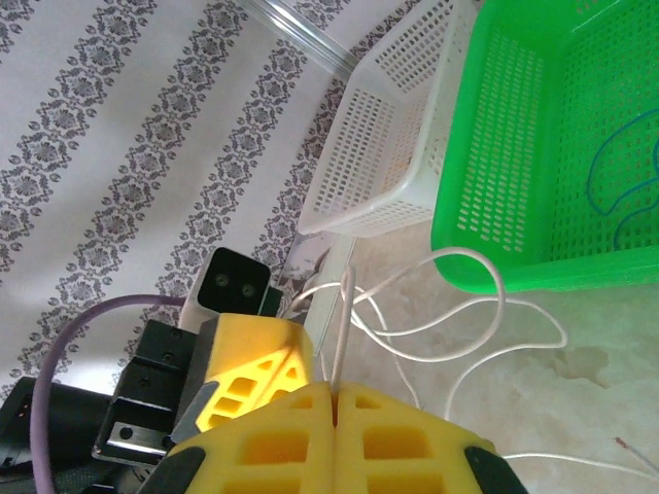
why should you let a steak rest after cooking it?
resting helps the meat hold on to its juices when you cut it.

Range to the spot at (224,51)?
roughly 73.7 cm

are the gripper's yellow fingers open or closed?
they're closed together, pinching the white cord.

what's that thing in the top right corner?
it's a bright green plastic basket with lots of small holes.

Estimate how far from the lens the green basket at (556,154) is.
roughly 38.4 cm

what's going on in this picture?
a robot gripper with yellow fingers is holding part of a white cord, with a green basket and a white basket nearby and patterned fabric or paper on the left.

